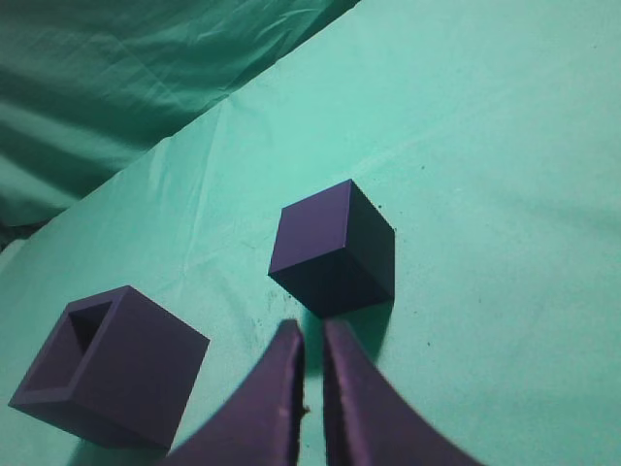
Input: Quick one: depth of the cube block @ column 332, row 249? Tell me briefly.
Output: The depth is 25 cm.
Input: From where this photo was taken, how far away is the box @ column 112, row 364? Tell me briefly.
Output: Somewhere near 29 cm.
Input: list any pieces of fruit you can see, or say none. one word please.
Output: none
Input: Length of the straight line joining the surface at column 227, row 193 and the surface at column 269, row 49? Tell me briefly.
Output: About 31 cm, straight-line.
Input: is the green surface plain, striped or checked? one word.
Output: plain
Input: What is the Euclidean distance between the box @ column 112, row 364 and the cube block @ column 332, row 249? Tell me briefly.
Output: My estimate is 16 cm.
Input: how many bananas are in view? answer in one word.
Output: zero
